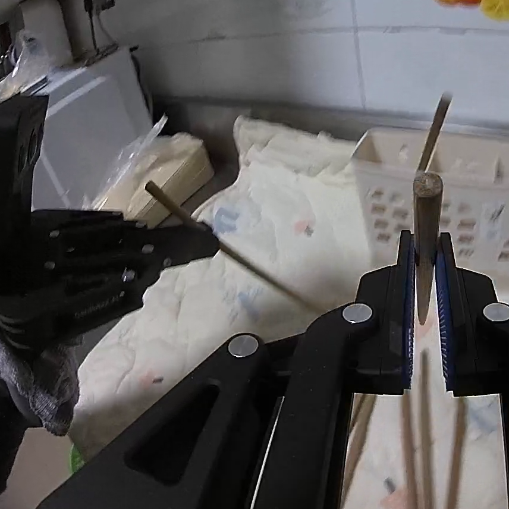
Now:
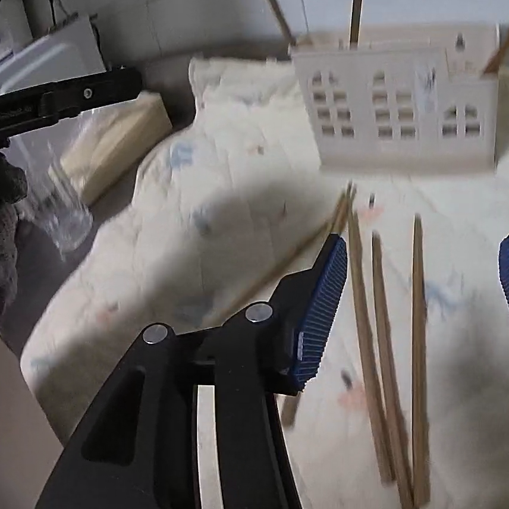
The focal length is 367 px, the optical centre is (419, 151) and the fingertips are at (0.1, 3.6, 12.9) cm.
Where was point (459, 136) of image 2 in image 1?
out of view
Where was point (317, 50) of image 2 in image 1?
[383, 169]
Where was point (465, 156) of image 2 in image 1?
out of view
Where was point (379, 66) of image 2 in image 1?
[447, 195]
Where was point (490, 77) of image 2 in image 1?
out of view
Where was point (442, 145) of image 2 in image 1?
[496, 265]
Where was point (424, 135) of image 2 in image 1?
[481, 256]
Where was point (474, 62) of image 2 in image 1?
out of view
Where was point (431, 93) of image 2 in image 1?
[495, 225]
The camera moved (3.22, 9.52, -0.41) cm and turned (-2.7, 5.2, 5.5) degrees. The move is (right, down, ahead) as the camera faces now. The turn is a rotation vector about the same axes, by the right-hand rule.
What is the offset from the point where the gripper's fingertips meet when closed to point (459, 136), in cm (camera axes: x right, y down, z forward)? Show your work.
In image 1: out of view, so can't triangulate
Estimated depth ≈ 35.1 cm
Right of the camera = (x - centre x) · depth / focal length = (459 - 419) · 35.1 / 367 = 3.8 cm
Down from the camera = (y - centre y) · depth / focal length = (136 - 151) · 35.1 / 367 = -1.4 cm
From the fingertips = (right, down, depth) - fingertips = (3.8, -1.4, 35.1) - (0.1, 3.6, 12.9) = (3.7, -5.0, 22.2) cm
Between the fingers? no
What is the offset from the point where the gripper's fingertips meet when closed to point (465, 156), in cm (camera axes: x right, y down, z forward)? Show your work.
In image 1: out of view, so can't triangulate
Estimated depth ≈ 36.3 cm
Right of the camera = (x - centre x) · depth / focal length = (465 - 419) · 36.3 / 367 = 4.5 cm
Down from the camera = (y - centre y) · depth / focal length = (156 - 151) · 36.3 / 367 = 0.5 cm
From the fingertips = (right, down, depth) - fingertips = (4.5, 0.5, 36.3) - (0.1, 3.6, 12.9) = (4.4, -3.1, 23.4) cm
Between the fingers? no
